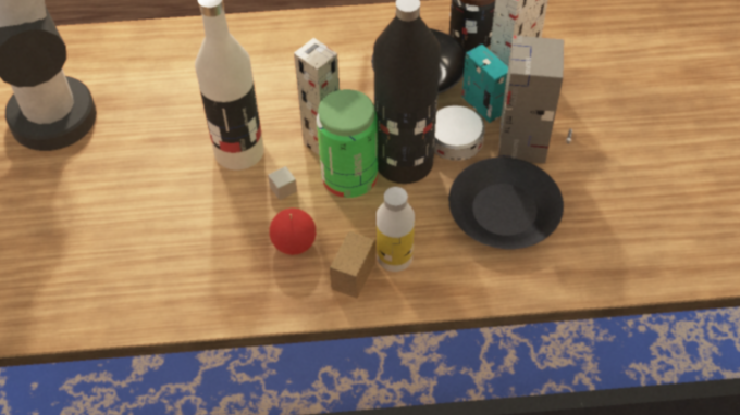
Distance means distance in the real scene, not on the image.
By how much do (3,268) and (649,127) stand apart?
96.8 cm

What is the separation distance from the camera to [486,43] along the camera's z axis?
5.260 ft

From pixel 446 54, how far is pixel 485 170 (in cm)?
24.4

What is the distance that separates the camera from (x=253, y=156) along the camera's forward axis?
4.800 ft

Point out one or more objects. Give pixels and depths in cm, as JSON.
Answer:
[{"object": "plate", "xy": [506, 202], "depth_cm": 142.6}, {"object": "box", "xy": [353, 264], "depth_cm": 130.4}, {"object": "bottle", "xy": [406, 95], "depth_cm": 129.9}]

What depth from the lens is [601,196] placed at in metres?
1.44

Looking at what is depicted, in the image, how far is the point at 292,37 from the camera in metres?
1.64

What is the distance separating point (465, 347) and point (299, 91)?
1.12 metres

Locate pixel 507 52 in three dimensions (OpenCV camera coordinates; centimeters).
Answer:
(20.8, -23.4, 149.7)

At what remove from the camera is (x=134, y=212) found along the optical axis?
142.9 centimetres

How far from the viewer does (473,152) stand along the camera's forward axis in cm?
147.0

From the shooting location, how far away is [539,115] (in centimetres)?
138.9

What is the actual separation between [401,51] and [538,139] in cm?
28.7

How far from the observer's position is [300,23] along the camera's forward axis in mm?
1656

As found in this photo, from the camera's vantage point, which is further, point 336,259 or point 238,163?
point 238,163

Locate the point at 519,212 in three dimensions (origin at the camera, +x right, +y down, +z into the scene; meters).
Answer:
(0.214, 0.007, 1.415)
